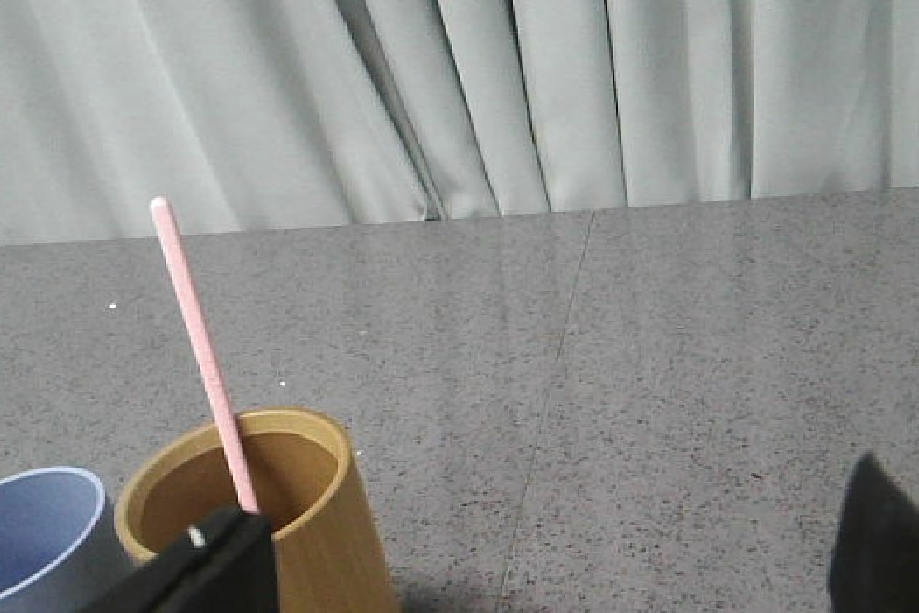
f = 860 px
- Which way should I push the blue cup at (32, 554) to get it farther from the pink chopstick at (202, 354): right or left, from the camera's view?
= left
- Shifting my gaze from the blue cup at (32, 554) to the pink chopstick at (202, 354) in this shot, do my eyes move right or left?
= right
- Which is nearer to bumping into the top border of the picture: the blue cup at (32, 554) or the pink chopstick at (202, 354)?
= the pink chopstick
